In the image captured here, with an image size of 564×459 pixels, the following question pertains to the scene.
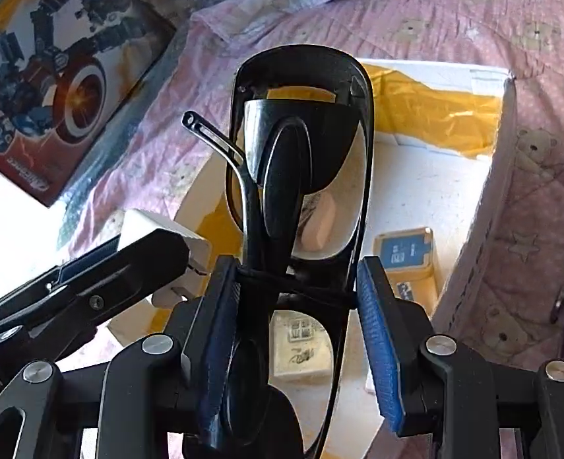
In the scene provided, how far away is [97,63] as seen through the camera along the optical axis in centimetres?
67.5

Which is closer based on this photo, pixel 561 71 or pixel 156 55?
pixel 561 71

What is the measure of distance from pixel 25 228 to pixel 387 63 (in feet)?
2.445

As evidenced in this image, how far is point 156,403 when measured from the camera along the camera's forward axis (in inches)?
2.74

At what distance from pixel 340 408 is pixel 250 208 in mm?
257

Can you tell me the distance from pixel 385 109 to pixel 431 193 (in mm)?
92

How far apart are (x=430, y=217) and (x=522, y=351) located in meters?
0.151

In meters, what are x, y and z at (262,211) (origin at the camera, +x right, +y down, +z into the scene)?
(-0.006, -0.005, 0.117)

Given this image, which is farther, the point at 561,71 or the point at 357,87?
the point at 561,71

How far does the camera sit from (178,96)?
2.145ft

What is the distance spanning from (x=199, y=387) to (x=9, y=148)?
0.752 m

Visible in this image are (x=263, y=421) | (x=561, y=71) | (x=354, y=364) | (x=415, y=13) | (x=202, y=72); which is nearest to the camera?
(x=263, y=421)

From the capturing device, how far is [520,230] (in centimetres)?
31.0

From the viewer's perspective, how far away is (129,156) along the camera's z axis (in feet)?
2.037

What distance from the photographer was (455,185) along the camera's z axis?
36.1cm

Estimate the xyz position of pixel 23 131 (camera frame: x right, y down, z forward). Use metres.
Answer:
(-0.483, -0.161, 0.629)

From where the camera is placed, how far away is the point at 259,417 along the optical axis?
11.3 cm

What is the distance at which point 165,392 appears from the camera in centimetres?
7.4

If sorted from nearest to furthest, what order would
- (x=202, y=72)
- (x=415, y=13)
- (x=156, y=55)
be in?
(x=415, y=13) → (x=202, y=72) → (x=156, y=55)

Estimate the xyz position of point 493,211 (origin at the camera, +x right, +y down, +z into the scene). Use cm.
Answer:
(14.5, -0.8, 25.3)

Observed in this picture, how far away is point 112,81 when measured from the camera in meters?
0.700

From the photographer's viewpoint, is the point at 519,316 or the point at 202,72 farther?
the point at 202,72

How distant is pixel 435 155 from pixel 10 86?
71.5 centimetres
